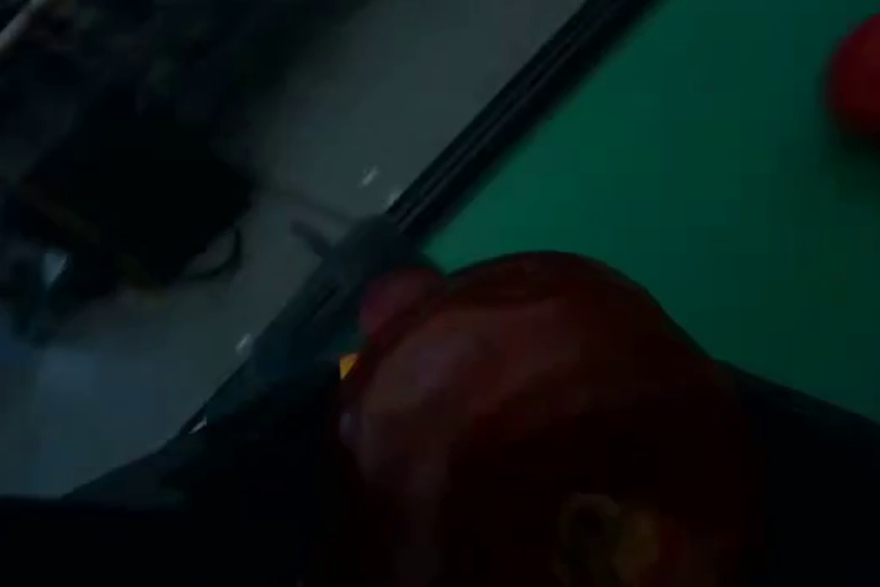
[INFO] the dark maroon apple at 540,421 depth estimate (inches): 2.9
